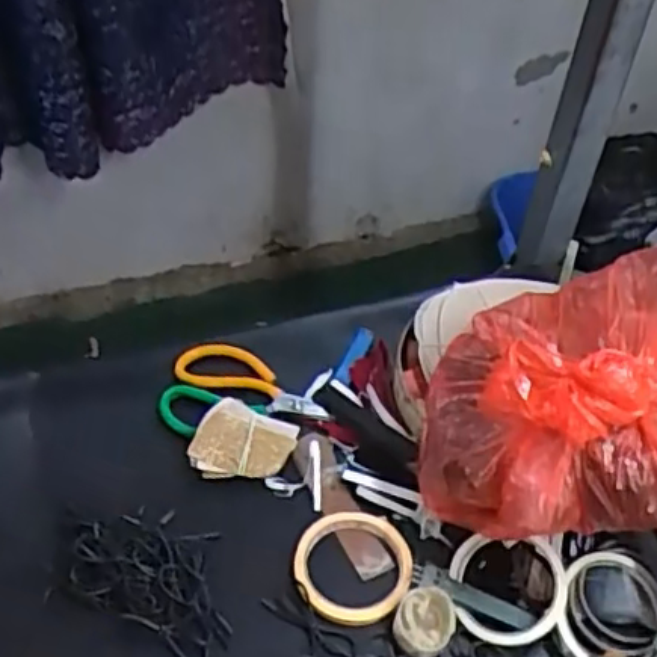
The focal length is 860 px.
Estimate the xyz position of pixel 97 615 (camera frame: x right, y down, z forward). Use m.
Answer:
(-0.177, 0.220, 0.668)

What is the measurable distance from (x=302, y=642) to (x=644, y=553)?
28.1 centimetres

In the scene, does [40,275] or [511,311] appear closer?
[511,311]

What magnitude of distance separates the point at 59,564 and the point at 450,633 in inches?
12.19

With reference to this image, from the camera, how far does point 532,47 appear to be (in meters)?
1.784

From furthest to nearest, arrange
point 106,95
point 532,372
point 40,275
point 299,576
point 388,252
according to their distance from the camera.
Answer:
point 388,252, point 40,275, point 106,95, point 299,576, point 532,372

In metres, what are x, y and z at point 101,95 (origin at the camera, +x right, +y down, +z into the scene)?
(-0.367, -0.377, 1.417)

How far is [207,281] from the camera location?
191.5 cm

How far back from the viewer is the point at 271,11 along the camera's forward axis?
5.187 feet

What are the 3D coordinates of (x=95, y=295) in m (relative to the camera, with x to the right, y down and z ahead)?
(-0.495, -0.071, 1.861)

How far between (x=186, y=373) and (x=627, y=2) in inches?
20.44

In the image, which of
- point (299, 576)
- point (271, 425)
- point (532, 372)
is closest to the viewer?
point (532, 372)

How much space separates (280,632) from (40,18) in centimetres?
103.4

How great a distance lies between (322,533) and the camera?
0.718 m

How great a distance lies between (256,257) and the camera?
1.948 m

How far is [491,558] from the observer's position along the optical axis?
702mm

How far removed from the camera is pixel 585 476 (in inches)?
24.17

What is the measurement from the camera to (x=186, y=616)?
2.166 feet

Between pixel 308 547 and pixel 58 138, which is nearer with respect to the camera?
pixel 308 547

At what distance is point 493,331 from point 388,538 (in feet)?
0.636

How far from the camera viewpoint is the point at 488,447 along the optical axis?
63.4cm

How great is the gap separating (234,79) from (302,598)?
1243 millimetres

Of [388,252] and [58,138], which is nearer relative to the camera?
[58,138]
